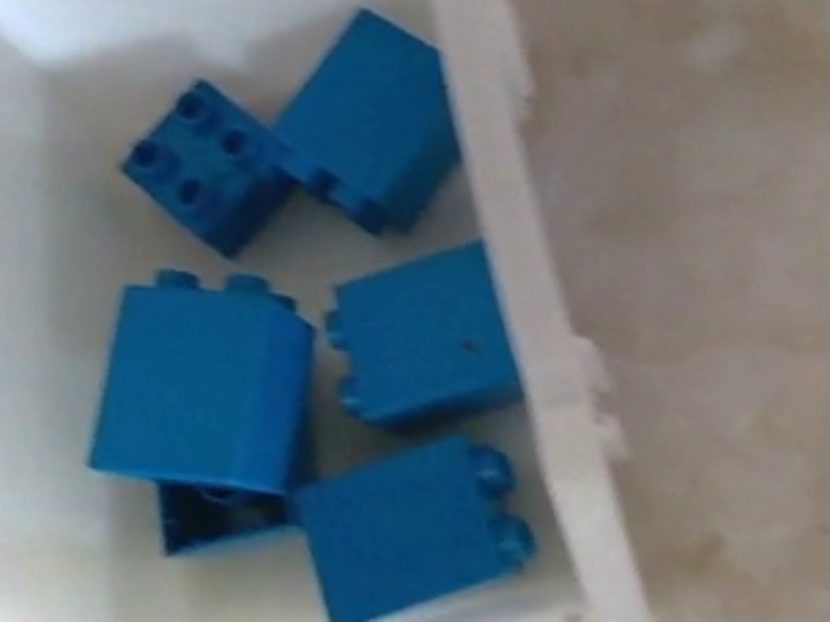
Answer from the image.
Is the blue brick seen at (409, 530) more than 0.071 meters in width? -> No
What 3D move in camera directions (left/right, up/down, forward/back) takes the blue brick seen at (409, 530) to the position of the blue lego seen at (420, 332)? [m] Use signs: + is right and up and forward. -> 0.001, 0.041, 0.011
